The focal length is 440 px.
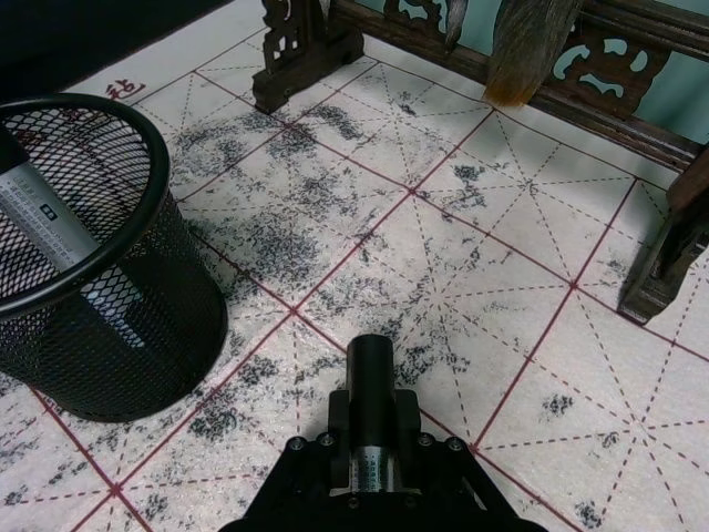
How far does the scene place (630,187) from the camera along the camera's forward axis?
25.8 centimetres

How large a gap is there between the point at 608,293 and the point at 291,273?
0.523 ft

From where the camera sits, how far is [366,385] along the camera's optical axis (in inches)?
6.09

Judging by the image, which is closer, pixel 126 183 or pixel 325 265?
pixel 126 183

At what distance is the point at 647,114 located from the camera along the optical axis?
0.941 ft

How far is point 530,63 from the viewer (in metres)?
0.184

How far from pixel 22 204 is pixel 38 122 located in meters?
0.037

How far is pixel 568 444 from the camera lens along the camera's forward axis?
0.578 feet

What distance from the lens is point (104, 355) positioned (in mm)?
141

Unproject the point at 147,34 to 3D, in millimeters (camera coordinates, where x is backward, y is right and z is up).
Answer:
(-352, -166, 188)

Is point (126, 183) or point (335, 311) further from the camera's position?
point (335, 311)

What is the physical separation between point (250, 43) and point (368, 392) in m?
0.303

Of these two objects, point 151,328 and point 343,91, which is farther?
point 343,91

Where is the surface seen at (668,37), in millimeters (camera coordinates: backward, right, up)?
(-169, 123, 89)

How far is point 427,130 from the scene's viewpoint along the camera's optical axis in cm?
28.6

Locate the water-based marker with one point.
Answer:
(371,382)

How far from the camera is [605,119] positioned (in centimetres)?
20.3

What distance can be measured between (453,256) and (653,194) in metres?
0.132
